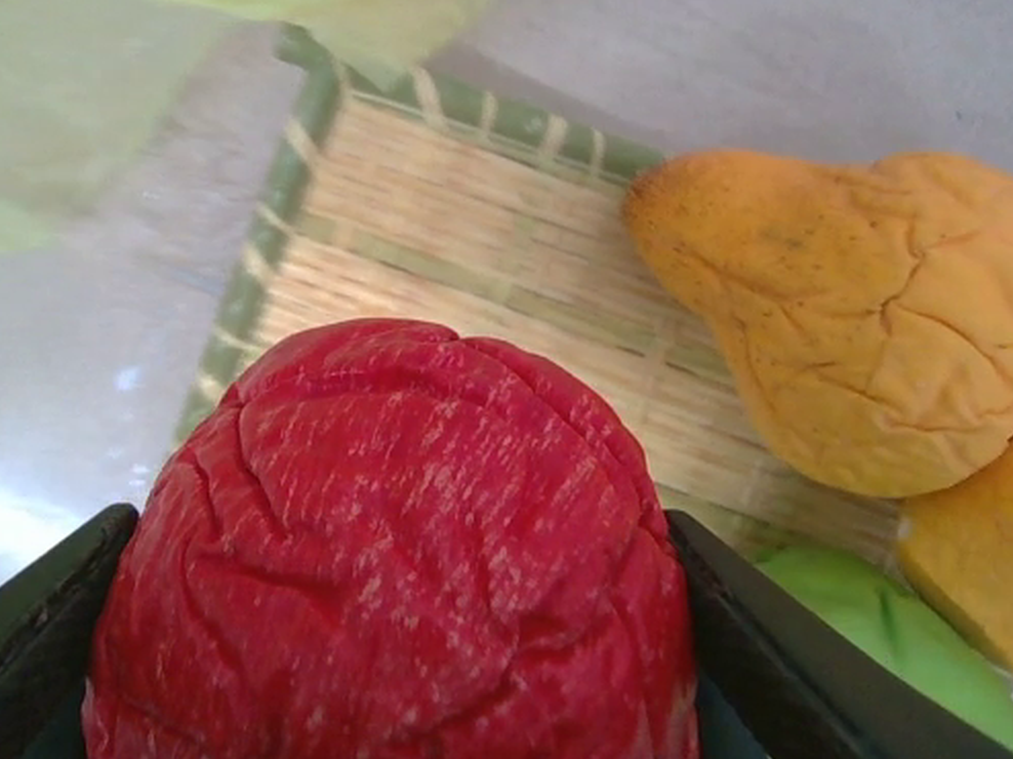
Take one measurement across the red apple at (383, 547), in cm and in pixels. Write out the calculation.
Physical span ≈ 5.5 cm
Edge pixels: (128, 547), (673, 547)
Span in pixels = 673 - 128 = 545 px
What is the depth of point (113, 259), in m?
0.22
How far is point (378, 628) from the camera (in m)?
0.07
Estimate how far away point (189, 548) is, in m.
0.07
